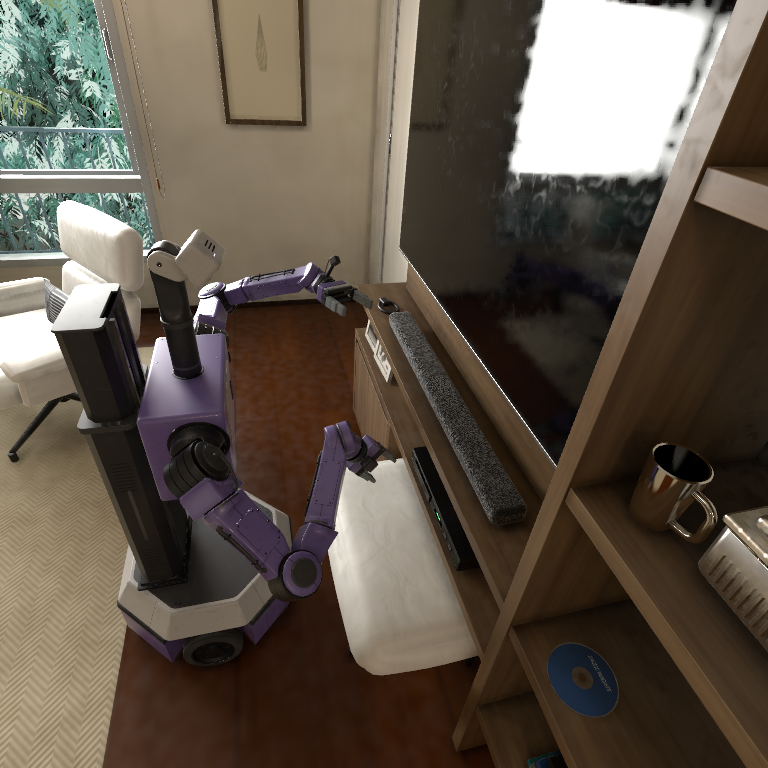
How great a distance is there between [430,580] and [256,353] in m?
1.862

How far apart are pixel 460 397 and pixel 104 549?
136.0 cm

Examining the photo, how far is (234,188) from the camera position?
275.6cm

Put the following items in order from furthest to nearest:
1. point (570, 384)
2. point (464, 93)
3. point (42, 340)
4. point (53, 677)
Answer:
1. point (42, 340)
2. point (53, 677)
3. point (464, 93)
4. point (570, 384)

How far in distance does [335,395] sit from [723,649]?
82.38 inches

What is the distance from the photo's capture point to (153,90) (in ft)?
7.887

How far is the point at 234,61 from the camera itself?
2.402m

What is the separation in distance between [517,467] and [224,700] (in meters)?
1.042

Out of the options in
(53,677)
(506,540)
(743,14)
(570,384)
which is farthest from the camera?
(53,677)

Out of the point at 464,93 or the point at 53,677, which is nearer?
the point at 464,93

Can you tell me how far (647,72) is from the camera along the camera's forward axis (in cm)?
64.4

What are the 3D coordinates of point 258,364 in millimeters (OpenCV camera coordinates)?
(-693, -108, 2680)

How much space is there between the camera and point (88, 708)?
1319 millimetres

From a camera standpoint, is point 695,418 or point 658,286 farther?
point 695,418

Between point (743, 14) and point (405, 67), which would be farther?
point (405, 67)

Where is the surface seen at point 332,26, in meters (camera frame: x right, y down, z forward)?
(-0.257, -1.787, 2.427)

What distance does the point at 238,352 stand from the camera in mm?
2763

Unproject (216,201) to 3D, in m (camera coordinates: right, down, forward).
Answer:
(-0.957, -1.043, 2.774)

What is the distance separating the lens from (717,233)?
47.7cm

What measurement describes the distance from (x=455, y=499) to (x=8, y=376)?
1.561 m

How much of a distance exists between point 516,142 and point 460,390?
2.328 ft

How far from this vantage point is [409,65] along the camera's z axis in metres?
2.154

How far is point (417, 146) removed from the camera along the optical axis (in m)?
1.530
